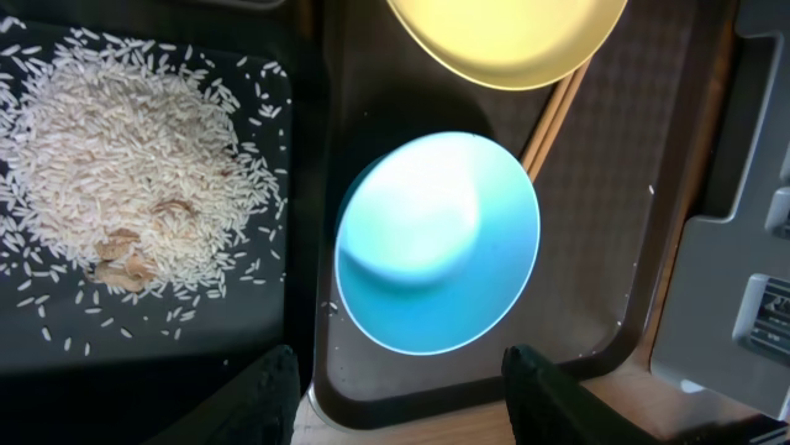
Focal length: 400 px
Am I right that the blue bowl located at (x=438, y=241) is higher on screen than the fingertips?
Yes.
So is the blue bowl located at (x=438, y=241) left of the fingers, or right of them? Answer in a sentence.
For alignment with the blue bowl located at (x=438, y=241), the direction of travel is right.
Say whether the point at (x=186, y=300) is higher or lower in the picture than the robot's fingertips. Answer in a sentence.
In the picture, the point at (x=186, y=300) appears higher than the robot's fingertips.
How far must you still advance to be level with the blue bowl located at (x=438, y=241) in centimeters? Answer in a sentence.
The approach depth from the fingertips to the blue bowl located at (x=438, y=241) is about 15.4 cm.
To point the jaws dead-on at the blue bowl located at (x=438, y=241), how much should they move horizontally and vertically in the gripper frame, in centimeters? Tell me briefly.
You'd move 2.6 cm to the right and 5.0 cm down.
